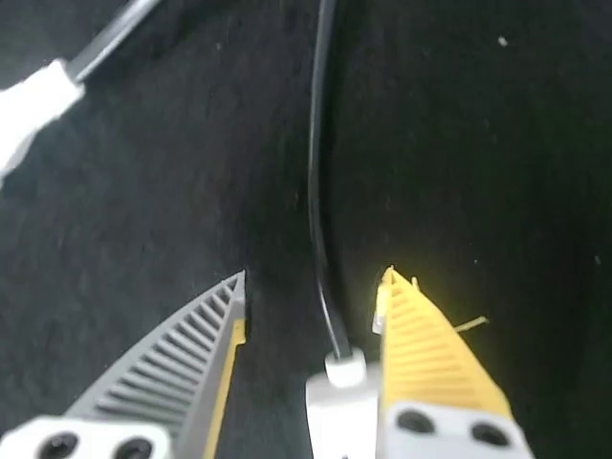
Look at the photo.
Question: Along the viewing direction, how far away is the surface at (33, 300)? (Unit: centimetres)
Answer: 12.9 centimetres

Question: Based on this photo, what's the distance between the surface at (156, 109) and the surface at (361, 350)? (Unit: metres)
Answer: 0.092 metres

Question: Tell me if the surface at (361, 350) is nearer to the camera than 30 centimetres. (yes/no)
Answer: yes

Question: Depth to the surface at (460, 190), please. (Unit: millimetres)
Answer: 123 millimetres

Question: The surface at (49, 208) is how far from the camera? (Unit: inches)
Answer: 4.8 inches

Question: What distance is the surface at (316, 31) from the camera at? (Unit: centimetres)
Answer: 11.3 centimetres

